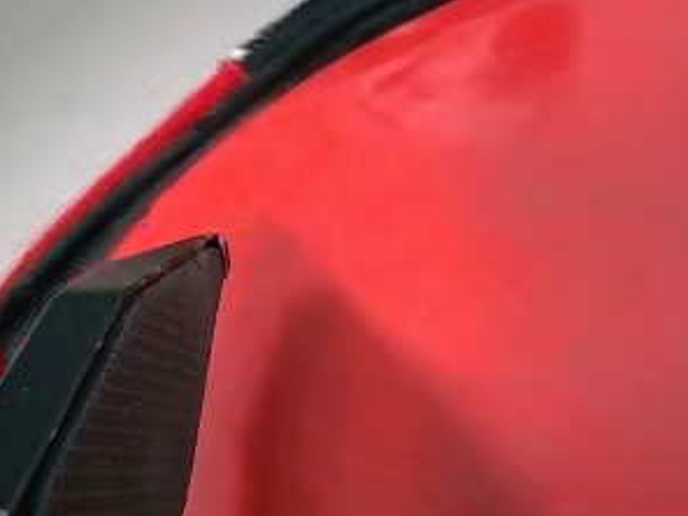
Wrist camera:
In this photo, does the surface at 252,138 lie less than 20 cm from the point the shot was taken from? yes
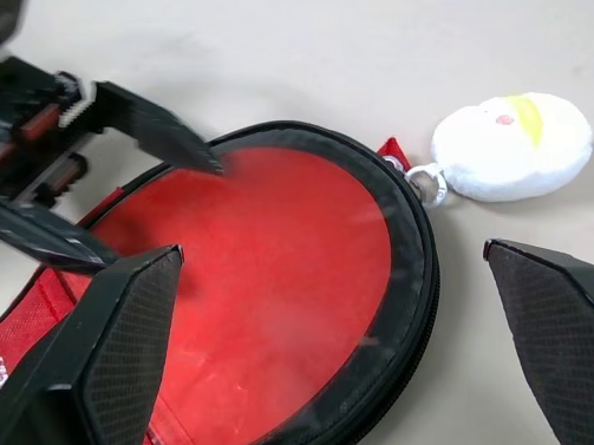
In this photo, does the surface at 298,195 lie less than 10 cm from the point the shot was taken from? no
